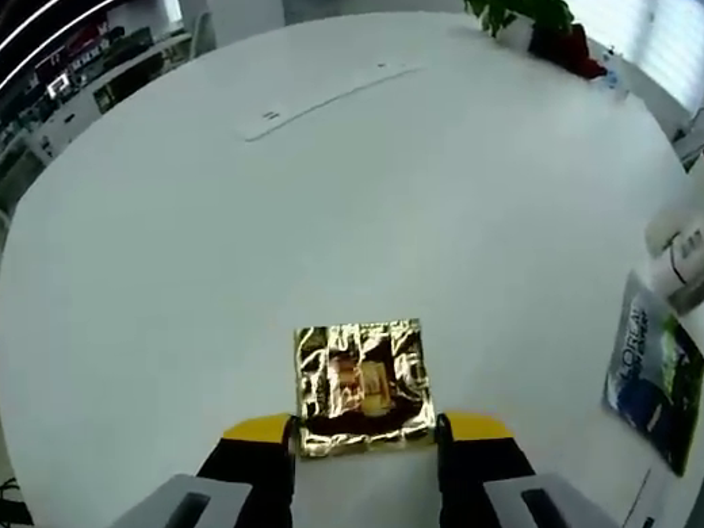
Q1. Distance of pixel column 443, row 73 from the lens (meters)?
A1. It's roughly 0.382 m from the lens.

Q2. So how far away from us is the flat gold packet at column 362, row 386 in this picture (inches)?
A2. Roughly 5.5 in from the viewpoint.

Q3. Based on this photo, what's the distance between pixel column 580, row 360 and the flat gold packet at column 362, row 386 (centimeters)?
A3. Around 14.9 cm, point to point.

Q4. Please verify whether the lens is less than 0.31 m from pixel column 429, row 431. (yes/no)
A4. yes

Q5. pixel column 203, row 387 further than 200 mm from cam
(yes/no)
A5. no

